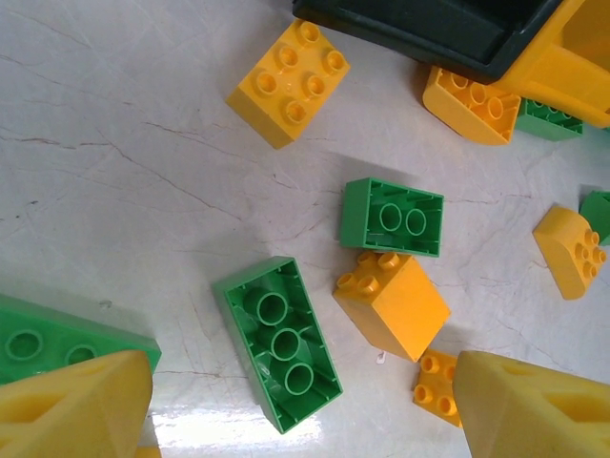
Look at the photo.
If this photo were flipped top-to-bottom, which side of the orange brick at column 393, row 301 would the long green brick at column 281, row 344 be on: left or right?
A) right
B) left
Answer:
B) left
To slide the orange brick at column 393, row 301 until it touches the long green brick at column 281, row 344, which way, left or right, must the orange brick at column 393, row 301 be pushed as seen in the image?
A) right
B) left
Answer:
B) left
